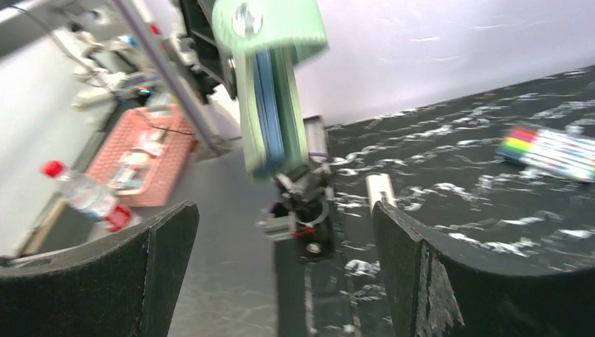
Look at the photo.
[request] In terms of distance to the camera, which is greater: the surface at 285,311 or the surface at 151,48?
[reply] The surface at 151,48.
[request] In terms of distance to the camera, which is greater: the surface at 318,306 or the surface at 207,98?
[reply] The surface at 207,98.
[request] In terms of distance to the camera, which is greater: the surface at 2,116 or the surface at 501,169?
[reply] The surface at 2,116.
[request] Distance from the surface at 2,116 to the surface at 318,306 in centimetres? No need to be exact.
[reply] 238 centimeters.
